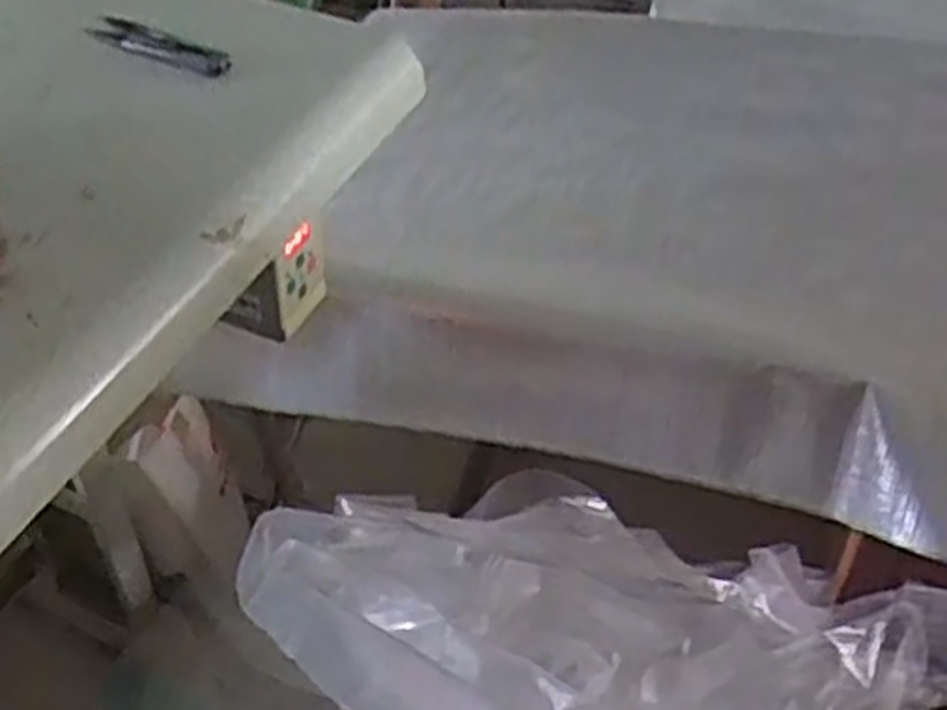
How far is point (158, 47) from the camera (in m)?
0.637
